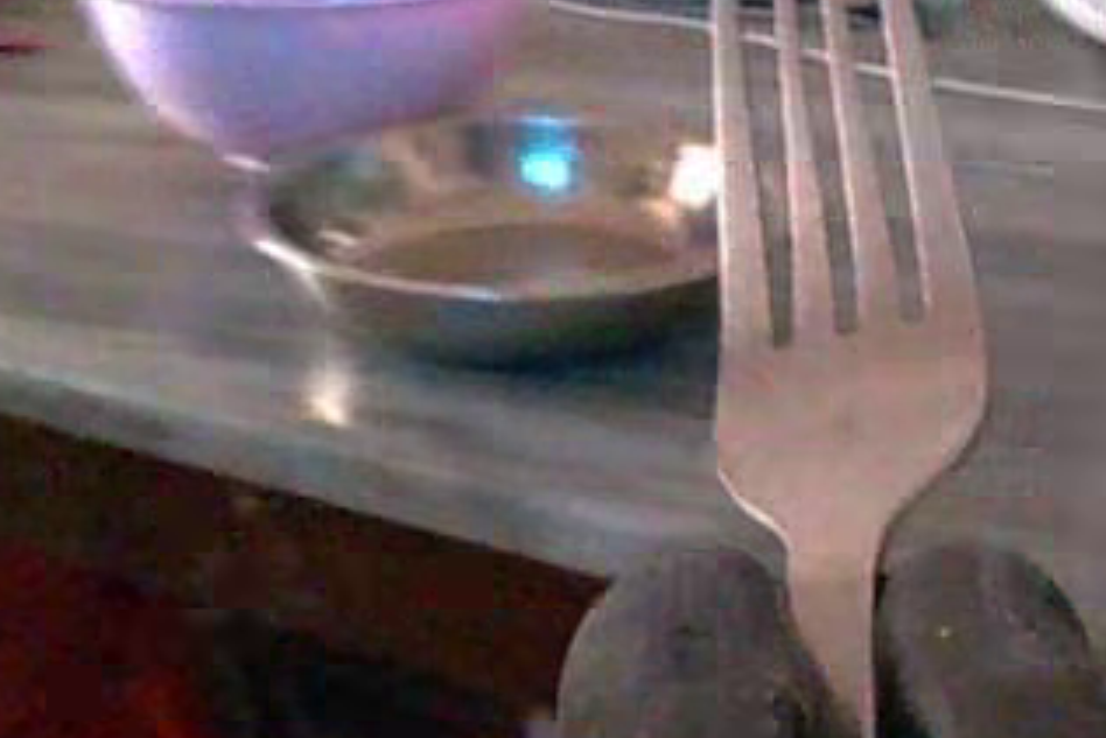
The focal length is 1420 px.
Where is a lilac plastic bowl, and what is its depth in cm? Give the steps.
Position in the image: (271, 36)
Opposite edges: (103, 40), (509, 40)
Size in pixels = 509 − 103 = 406 px
Real size ≈ 12.1 cm
Depth = focal length × real size ÷ size in pixels = 1420 × 12.1 ÷ 406 = 42.3 cm
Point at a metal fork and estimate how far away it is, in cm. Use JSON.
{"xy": [845, 396], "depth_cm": 11.4}
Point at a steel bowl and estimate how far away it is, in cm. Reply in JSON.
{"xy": [512, 236], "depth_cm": 38.9}
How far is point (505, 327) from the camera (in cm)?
32.9
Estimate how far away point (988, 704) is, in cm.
7.3
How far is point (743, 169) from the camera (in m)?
0.137
